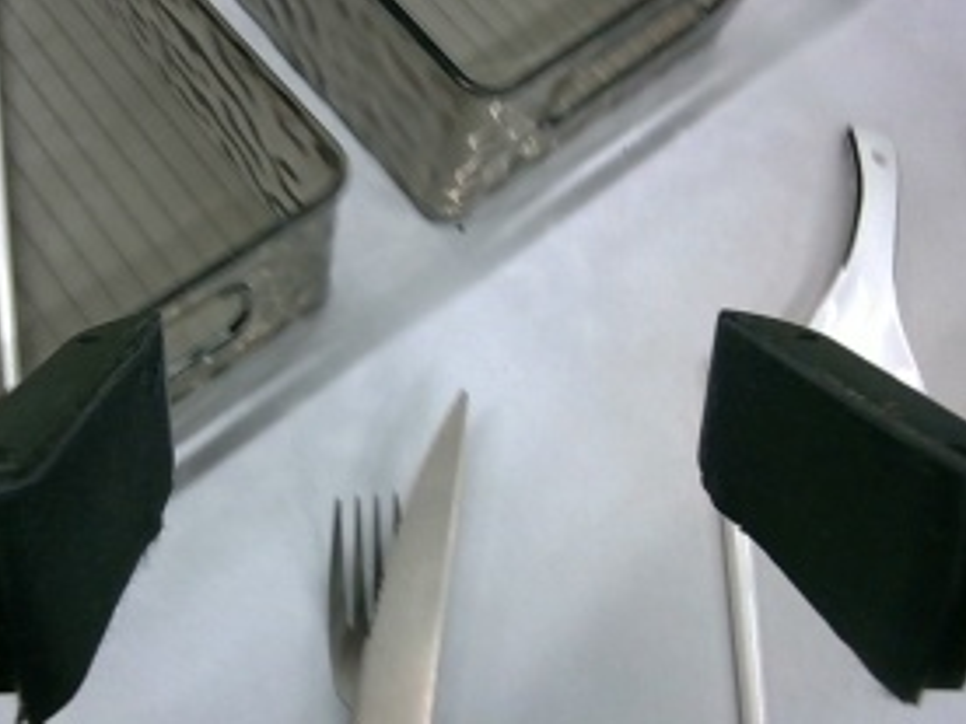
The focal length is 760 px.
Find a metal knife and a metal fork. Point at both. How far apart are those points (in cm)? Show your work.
Metal knife: pixel (400, 655), depth ≈ 19.7 cm
Metal fork: pixel (355, 582), depth ≈ 21.8 cm
Difference in the image plane ≈ 1.7 cm
Depth difference = 21.8 - 19.7 = 2.1 cm
Straight-line distance = sqrt(difference in the image plane^2 + depth difference^2) = sqrt(1.7^2 + 2.1^2) = 2.7 cm
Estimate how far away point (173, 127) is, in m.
0.265
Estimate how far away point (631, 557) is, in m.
0.229
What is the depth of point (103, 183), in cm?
25.5
